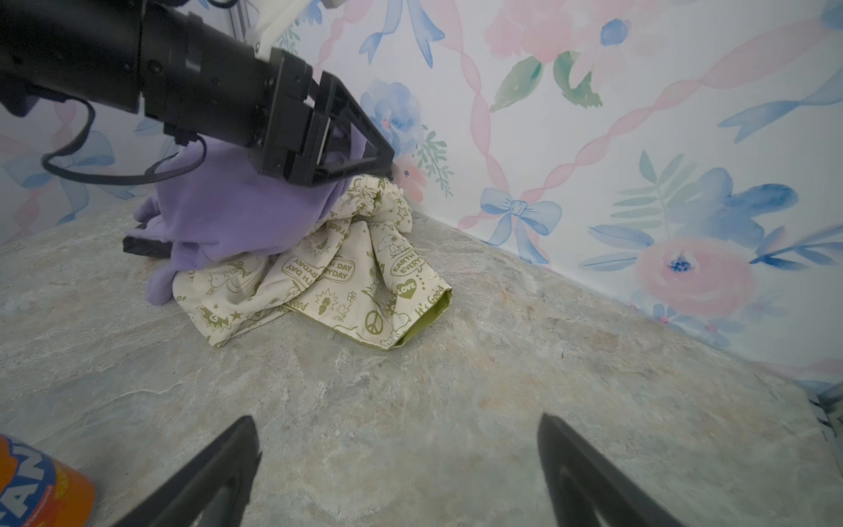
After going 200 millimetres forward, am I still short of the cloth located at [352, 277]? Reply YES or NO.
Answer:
YES
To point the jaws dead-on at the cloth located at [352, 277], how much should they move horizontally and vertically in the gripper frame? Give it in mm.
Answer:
left: 65 millimetres, down: 129 millimetres
